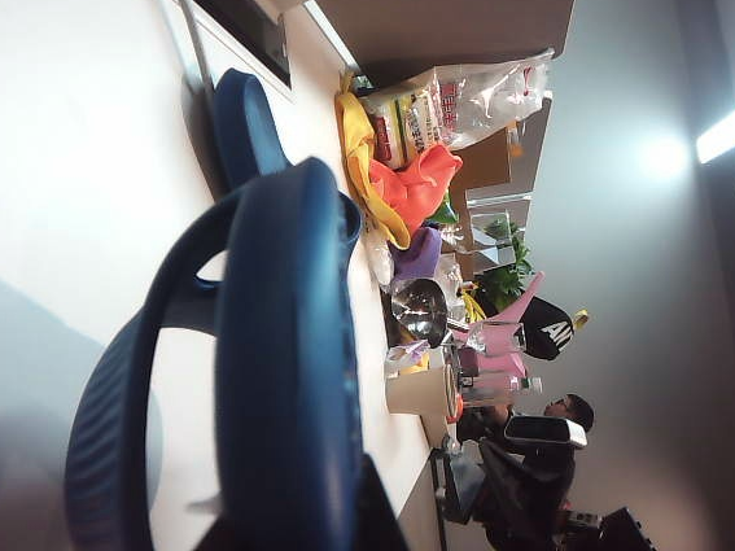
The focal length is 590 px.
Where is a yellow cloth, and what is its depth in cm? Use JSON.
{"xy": [357, 132], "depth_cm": 84.6}
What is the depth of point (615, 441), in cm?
423.1
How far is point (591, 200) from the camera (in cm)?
414.5
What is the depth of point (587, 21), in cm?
412.5
